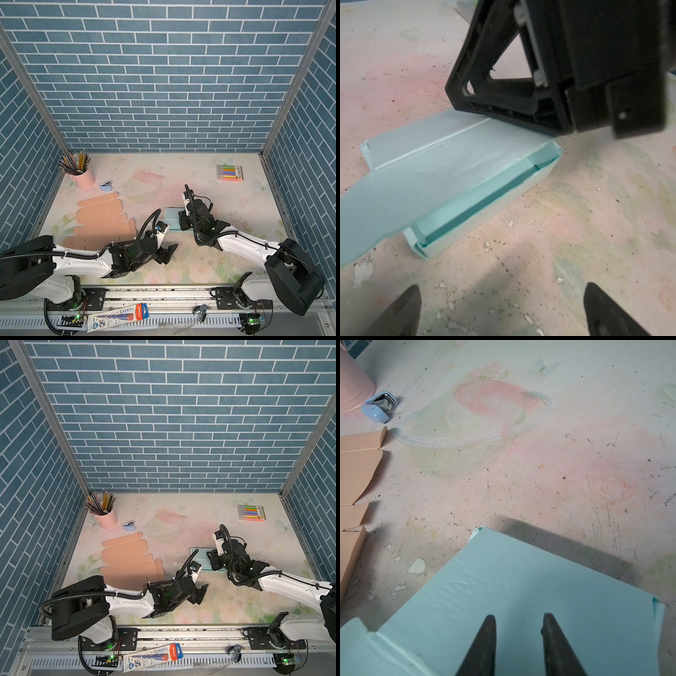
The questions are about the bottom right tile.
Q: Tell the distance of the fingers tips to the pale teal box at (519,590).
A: Something like 32 millimetres.
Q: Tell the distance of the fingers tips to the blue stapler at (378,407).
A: Something like 410 millimetres.
